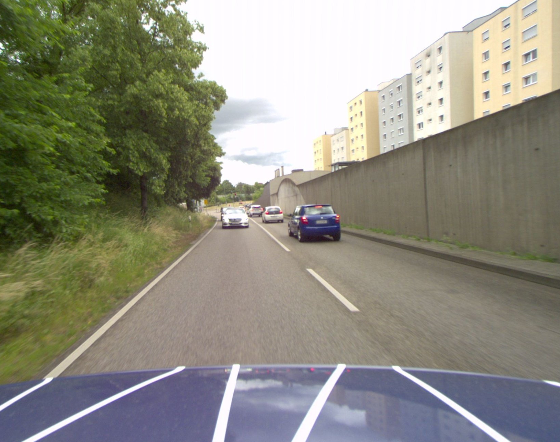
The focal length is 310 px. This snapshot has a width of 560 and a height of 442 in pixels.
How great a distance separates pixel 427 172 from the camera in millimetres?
10637

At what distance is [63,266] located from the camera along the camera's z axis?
17.0ft

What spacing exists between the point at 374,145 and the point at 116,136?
224 ft

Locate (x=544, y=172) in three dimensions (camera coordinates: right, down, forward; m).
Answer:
(5.10, -0.99, 6.93)

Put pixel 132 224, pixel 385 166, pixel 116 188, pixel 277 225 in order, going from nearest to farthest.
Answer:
pixel 132 224
pixel 385 166
pixel 116 188
pixel 277 225

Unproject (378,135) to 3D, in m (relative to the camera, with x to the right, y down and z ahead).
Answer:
(21.15, -19.08, 72.33)

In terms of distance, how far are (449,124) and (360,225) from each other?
143 ft

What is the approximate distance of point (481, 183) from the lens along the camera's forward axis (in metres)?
8.54

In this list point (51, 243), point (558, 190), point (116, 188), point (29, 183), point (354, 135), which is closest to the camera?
point (29, 183)

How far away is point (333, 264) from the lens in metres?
8.78

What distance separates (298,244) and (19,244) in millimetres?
9563

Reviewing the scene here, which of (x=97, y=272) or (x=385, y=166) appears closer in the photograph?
(x=97, y=272)

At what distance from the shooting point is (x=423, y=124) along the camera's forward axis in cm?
5775

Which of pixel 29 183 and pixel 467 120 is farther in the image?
pixel 467 120

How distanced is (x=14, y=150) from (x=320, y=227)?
9.08 meters

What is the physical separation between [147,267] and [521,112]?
944cm

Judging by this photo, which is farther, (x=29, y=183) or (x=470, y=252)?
(x=470, y=252)

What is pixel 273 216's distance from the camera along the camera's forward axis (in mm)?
26287

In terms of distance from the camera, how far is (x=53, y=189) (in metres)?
6.13

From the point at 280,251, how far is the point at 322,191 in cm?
1258

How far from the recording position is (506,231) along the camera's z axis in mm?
7929

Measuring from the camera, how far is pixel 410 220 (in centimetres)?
1191

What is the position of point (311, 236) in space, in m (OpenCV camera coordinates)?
(1.00, 0.55, 11.51)
